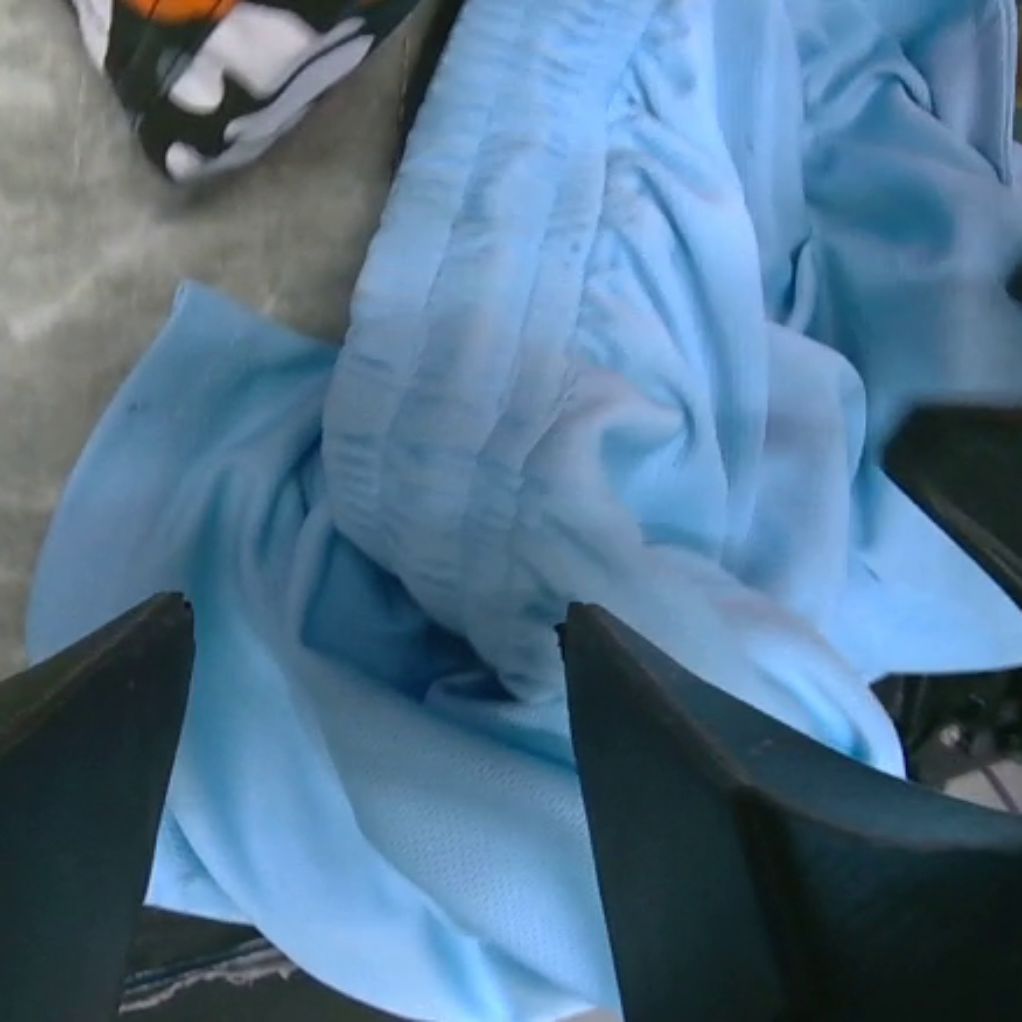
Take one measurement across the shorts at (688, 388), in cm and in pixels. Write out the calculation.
True size ≈ 32.1 cm
Opposite edges: (204, 916), (1015, 33)
Size in the image = sqrt((1015 - 204)^2 + (916 - 33)^2) = 1199 px
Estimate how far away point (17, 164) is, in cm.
18.6
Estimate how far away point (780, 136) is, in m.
0.253
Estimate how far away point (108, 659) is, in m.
0.110
